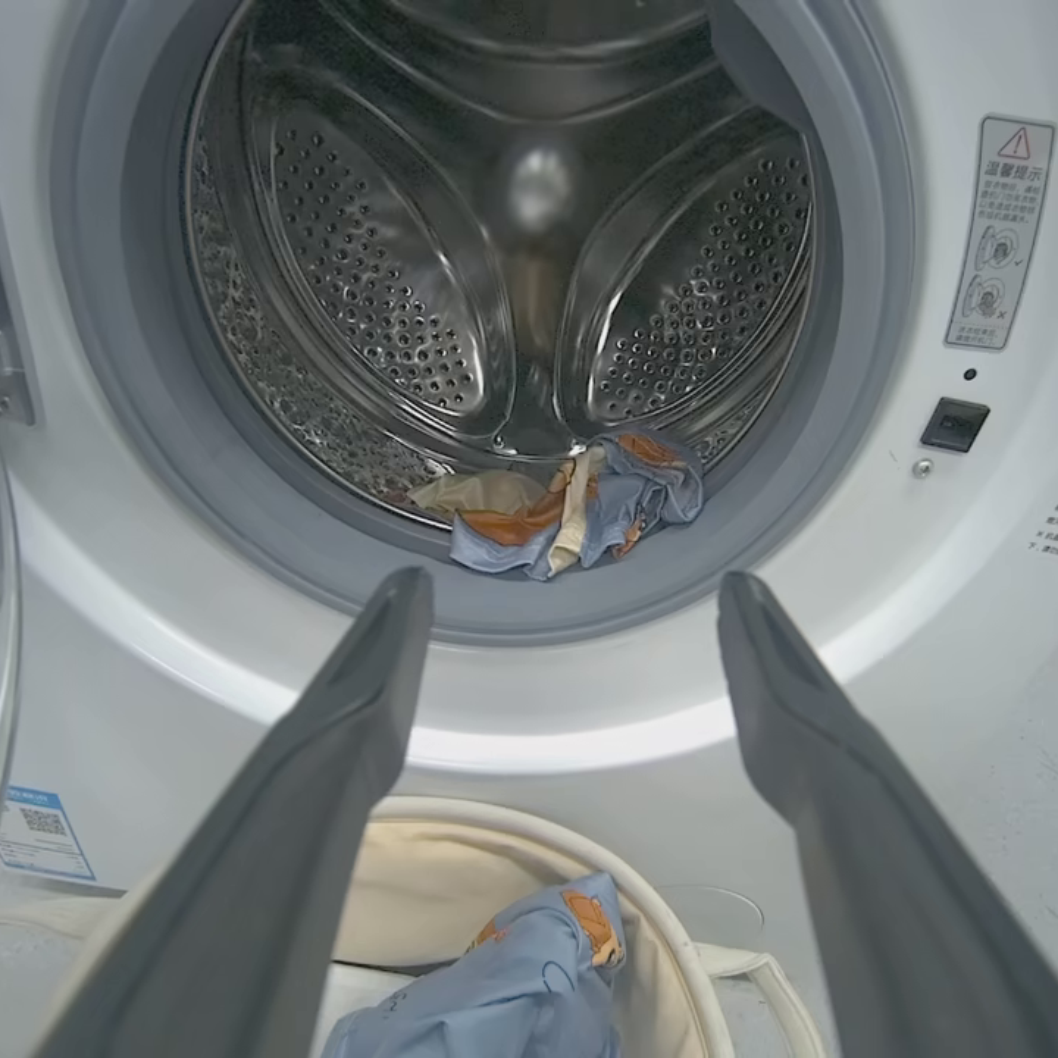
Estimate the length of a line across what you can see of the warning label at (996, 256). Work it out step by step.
Actual span ≈ 8.4 cm
Endpoints: (982, 348), (1019, 121)
Apparent span = √((1019 − 982)² + (348 − 121)²) = 230 px
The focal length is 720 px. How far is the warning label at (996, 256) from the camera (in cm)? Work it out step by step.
Distance from the camera = focal length × actual span ÷ apparent span = 720 × 8.4 ÷ 230 = 26.3 cm
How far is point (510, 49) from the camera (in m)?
0.491
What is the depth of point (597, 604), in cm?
37.3
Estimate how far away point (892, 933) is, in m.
0.058
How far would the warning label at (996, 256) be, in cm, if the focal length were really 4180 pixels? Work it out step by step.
Distance from the camera = focal length × actual span ÷ apparent span = 4180 × 8.4 ÷ 230 = 152.7 cm
